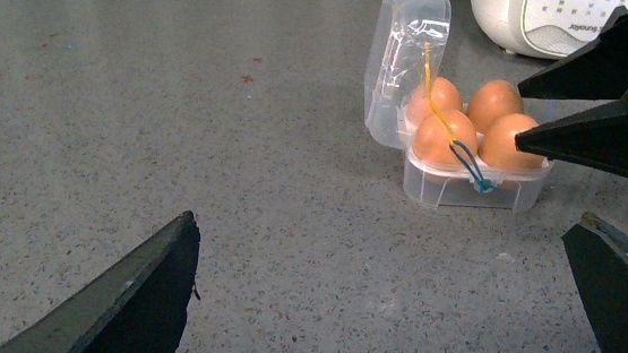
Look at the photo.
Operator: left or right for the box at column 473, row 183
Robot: Right
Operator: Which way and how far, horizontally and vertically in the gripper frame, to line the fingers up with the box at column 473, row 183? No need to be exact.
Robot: 8 cm to the right, 11 cm down
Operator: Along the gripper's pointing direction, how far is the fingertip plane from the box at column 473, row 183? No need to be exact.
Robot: ~16 cm
